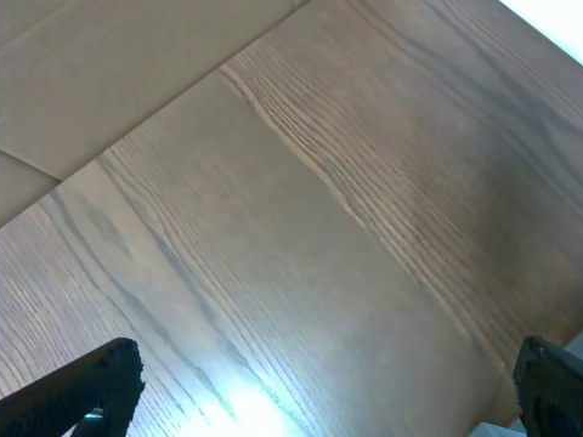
point [405, 166] minus point [558, 398] depth (centimeters): 38
point [299, 35] minus point [179, 319] depth (centimeters): 9
point-to-point distance point [344, 163]–point [131, 214] (centimeters): 26
